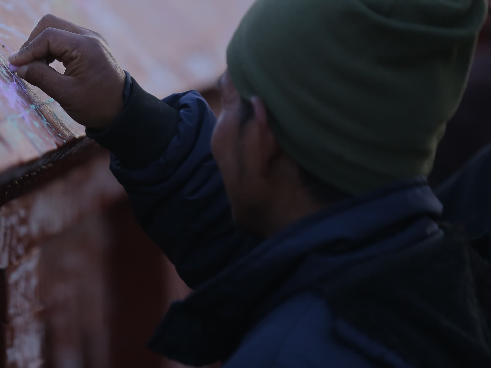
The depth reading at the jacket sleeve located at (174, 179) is 121.3 cm.
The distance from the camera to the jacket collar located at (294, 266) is 103.0 cm.
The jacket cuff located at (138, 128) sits 118.2 cm from the camera.
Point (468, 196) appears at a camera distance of 160.6 cm.
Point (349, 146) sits 102.9 cm from the camera.
